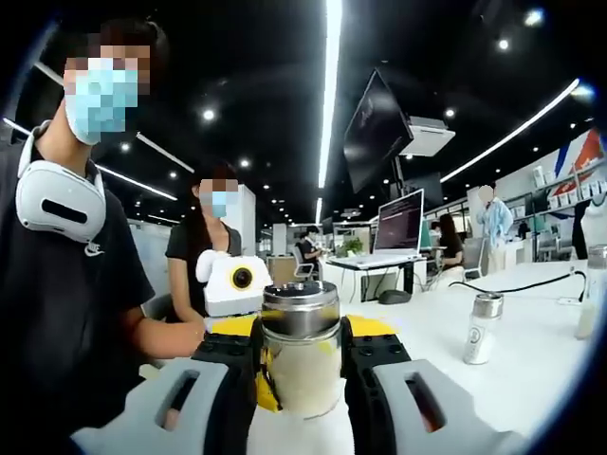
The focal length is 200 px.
Of the laptop seen at (398, 222) and the seated person seen at (182, 270), the lower depth value goes to the seated person.
Of point (297, 357) and point (309, 146), the lower depth value goes to point (297, 357).
Of point (253, 271) and point (323, 155), the lower depth value goes to point (253, 271).
Of point (264, 283) and point (426, 300), the lower depth value goes to point (264, 283).
Point (375, 332) is at a depth of 9 cm.
Going straight from the seated person seen at (182, 270) to the laptop seen at (398, 222) covers 84 cm.
